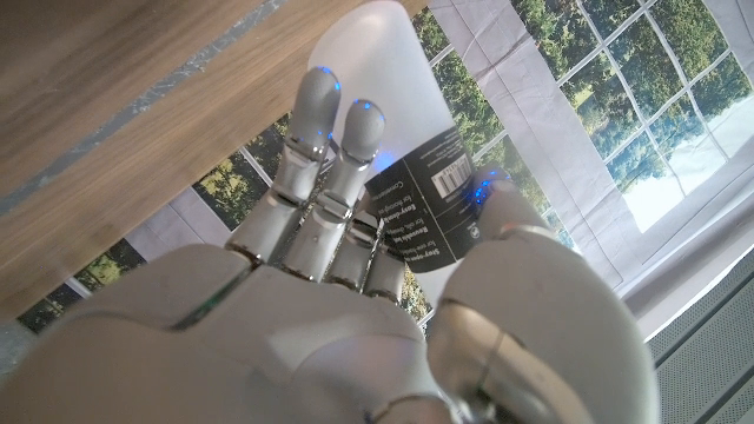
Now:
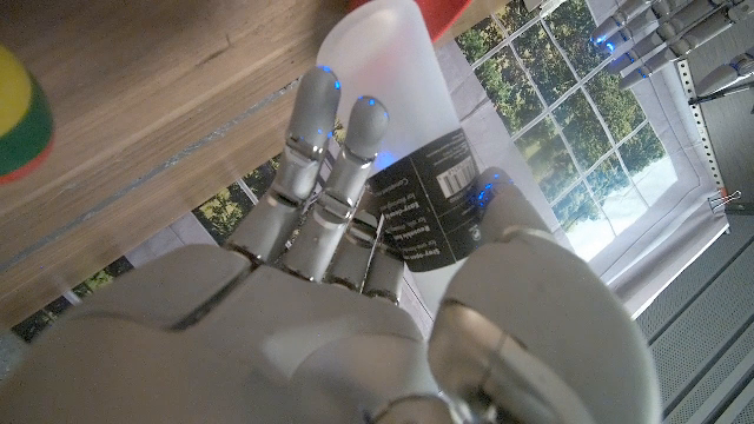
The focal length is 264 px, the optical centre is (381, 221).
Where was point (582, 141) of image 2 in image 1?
[645, 82]
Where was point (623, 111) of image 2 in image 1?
[699, 39]
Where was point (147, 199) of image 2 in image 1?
[126, 164]
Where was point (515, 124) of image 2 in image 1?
[562, 65]
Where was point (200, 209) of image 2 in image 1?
[201, 183]
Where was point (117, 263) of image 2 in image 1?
[118, 246]
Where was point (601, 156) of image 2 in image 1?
[669, 98]
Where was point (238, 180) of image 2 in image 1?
[240, 149]
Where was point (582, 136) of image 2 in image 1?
[645, 74]
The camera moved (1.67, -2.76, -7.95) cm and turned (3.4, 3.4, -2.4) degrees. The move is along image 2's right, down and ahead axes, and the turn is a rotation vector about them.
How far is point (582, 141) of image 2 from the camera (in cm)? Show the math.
Same point in image 1: (645, 82)
Lens distortion: small, but non-square pixels can throw off triangulation
Estimated depth ≈ 72.6 cm
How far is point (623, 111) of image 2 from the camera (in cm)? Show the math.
Same point in image 1: (699, 39)
Lens distortion: small, but non-square pixels can throw off triangulation
Estimated depth ≈ 74.4 cm
